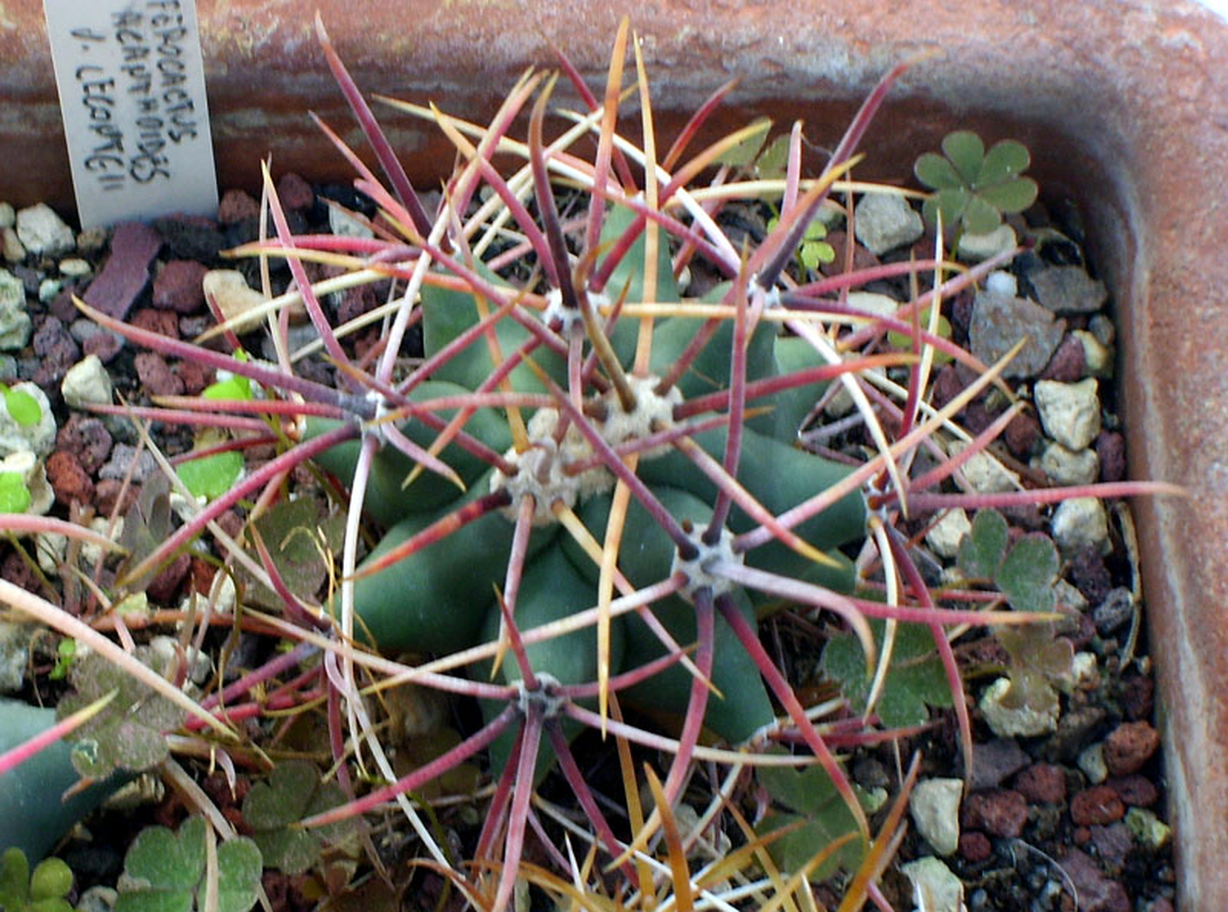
Which is more close to camera, the red lava rock located at (125, 269) or pixel (398, 610)? Answer in a sentence. Answer: Between the red lava rock located at (125, 269) and pixel (398, 610), the one closer to the camera is pixel (398, 610).
What distance is the clover-shaped leaf located at (975, 181) from the camera at? I need it in inches. Roughly is fine. Answer in a sentence. Answer: The camera is separated from the clover-shaped leaf located at (975, 181) by 9 in.
Tell me the distance from the viewpoint to pixel (79, 320). I need it in inches. Roughly is fine. Answer in a sentence. Answer: In this image, the depth of pixel (79, 320) is roughly 9 in.
Judging from the image, how far is the white pebble located at (938, 812) from the clover-shaped leaf located at (975, 181)? I need it in inches. Roughly is fine. Answer in a sentence. Answer: Measured in 3D, the distance from the white pebble located at (938, 812) to the clover-shaped leaf located at (975, 181) is 3 in.
Give me the direct distance from the red lava rock located at (125, 269) to pixel (398, 610). I need it in inches. Roughly is fine. Answer in a sentence. Answer: Measured point to point, the red lava rock located at (125, 269) and pixel (398, 610) are 3 in apart.
How far back from the lens is the white pebble located at (938, 812)? I need it in inches. Roughly is fine. Answer in a sentence. Answer: Looking through the camera, the white pebble located at (938, 812) is about 8 in away.
